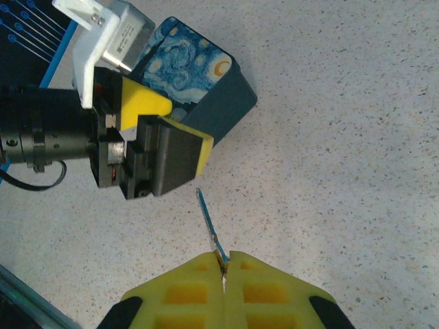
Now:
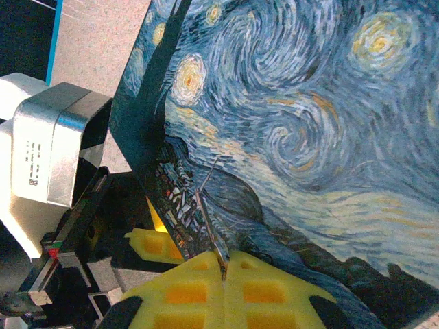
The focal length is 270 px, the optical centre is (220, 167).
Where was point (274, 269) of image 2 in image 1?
on the gripper
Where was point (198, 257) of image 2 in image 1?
on the gripper
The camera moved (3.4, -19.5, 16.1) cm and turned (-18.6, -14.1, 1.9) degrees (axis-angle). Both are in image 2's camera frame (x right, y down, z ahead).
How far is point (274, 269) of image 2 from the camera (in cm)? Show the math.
Same point in image 1: it moves with the camera, so can't triangulate
Depth ≈ 7.7 cm
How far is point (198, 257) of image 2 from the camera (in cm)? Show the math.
Same point in image 1: it moves with the camera, so can't triangulate
Depth ≈ 8.6 cm
